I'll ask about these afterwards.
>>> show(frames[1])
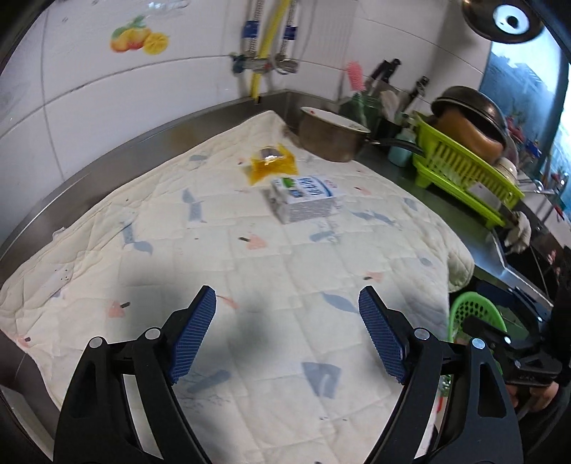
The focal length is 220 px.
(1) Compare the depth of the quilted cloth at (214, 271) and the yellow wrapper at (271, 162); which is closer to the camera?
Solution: The quilted cloth
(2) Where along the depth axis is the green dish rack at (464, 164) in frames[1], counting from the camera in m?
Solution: 0.431 meters
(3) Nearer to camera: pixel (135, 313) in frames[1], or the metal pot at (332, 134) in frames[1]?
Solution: Pixel (135, 313) in frames[1]
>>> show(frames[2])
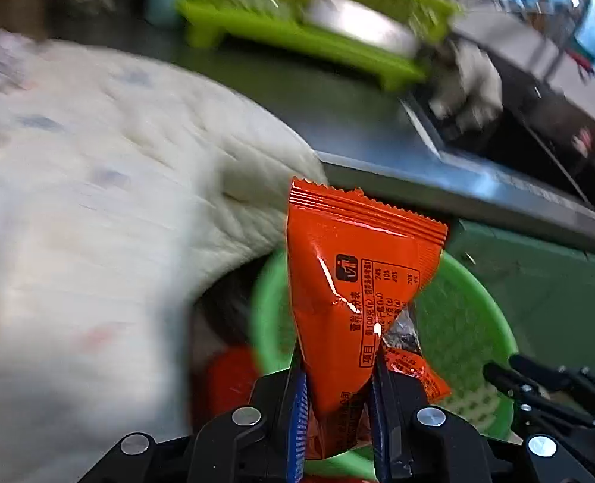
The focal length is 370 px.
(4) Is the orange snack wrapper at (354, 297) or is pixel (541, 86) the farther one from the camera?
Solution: Pixel (541, 86)
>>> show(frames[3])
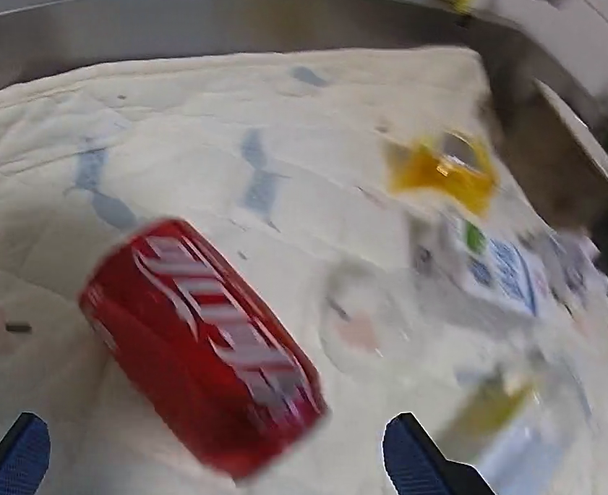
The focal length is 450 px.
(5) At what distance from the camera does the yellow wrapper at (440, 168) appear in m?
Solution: 0.338 meters
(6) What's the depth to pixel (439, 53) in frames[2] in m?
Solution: 0.432 meters
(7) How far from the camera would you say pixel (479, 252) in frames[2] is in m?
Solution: 0.468 meters
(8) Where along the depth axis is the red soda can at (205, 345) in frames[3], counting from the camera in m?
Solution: 0.157 meters
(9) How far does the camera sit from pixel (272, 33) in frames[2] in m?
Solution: 0.437 meters
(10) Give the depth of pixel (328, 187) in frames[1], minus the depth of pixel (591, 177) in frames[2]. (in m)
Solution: -0.396 meters
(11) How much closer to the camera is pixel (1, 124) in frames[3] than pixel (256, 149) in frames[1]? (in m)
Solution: 0.302 meters
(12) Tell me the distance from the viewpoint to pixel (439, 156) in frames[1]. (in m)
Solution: 0.464 meters
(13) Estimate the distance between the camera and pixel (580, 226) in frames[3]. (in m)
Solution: 0.441 meters
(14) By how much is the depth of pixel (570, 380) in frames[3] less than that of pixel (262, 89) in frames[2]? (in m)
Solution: 0.071 meters
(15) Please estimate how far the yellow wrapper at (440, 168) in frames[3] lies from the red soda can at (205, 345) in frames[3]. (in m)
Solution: 0.251 meters
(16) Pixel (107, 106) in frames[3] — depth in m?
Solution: 0.234 meters
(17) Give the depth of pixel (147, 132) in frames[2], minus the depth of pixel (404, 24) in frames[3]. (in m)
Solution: -0.113 meters
